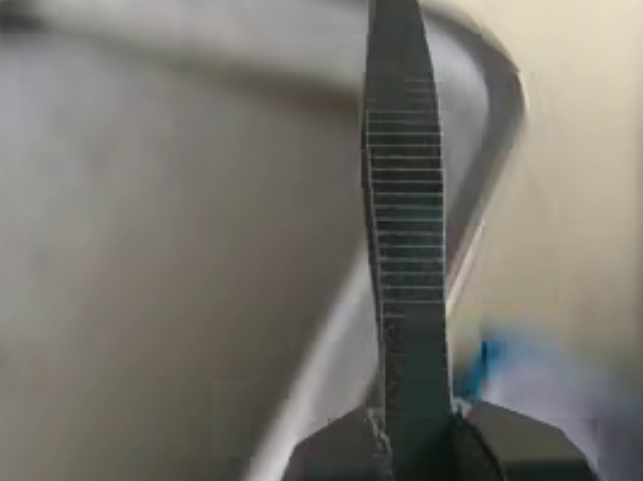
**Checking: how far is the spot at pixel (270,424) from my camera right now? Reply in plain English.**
From the lens, the spot at pixel (270,424) is about 22.9cm away.

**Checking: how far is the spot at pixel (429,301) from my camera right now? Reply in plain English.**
From the lens, the spot at pixel (429,301) is about 9.3cm away.

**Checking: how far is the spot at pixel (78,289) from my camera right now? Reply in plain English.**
From the lens, the spot at pixel (78,289) is about 26.4cm away.

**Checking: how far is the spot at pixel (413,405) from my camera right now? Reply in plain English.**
From the lens, the spot at pixel (413,405) is about 9.1cm away.

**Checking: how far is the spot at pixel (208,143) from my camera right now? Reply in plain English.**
From the lens, the spot at pixel (208,143) is about 30.4cm away.

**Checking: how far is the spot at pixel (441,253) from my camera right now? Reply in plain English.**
From the lens, the spot at pixel (441,253) is about 9.4cm away.

